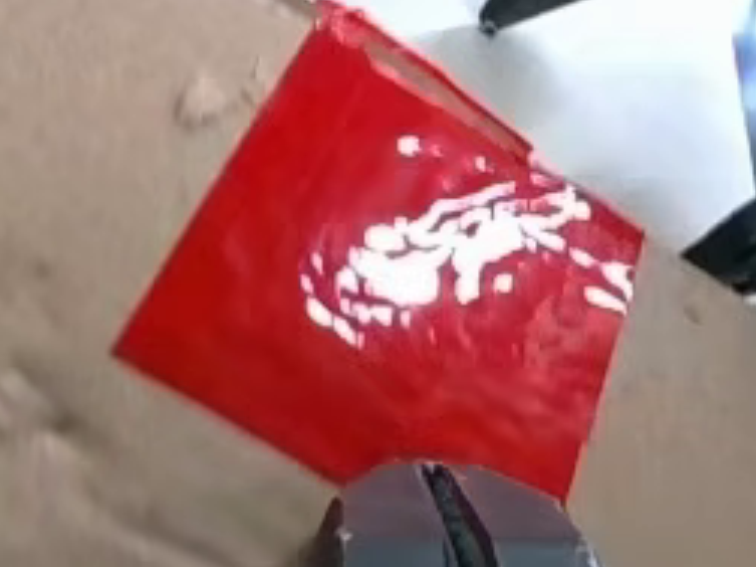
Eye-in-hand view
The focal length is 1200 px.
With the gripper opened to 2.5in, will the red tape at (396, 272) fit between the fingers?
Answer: yes
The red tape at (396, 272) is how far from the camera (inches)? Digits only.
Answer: 4.7
